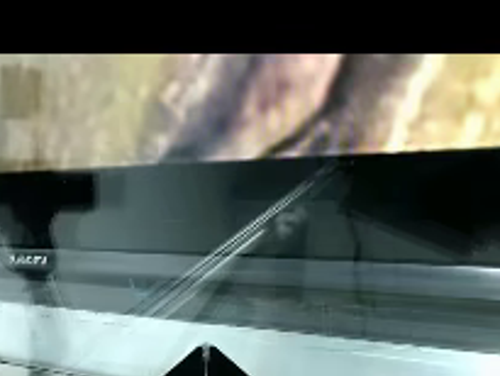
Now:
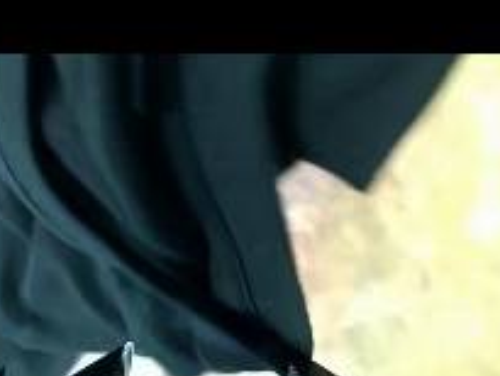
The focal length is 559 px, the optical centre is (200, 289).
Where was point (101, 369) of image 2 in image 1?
on the gripper
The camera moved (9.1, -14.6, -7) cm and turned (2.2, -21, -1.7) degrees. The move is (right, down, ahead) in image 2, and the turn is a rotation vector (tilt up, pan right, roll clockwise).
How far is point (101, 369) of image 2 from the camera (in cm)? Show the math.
In image 1: it moves with the camera, so can't triangulate
Depth ≈ 17.5 cm
